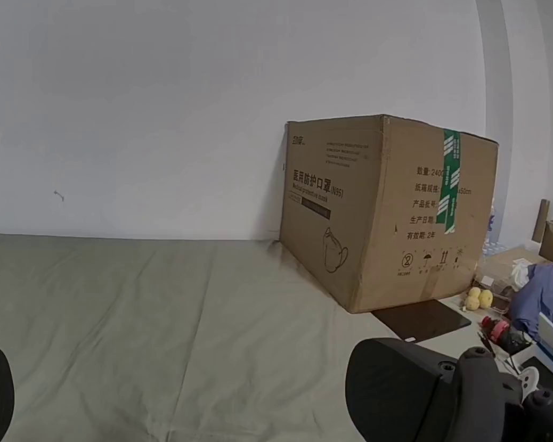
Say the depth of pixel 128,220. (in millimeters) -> That's 1091 mm.
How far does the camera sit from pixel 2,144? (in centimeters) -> Close to 82.2 cm.
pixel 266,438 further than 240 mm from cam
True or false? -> True
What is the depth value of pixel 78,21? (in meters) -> Maybe 0.807 m.
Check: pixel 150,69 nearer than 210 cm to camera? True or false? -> True
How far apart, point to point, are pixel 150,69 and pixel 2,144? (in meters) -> Approximately 0.693 m.
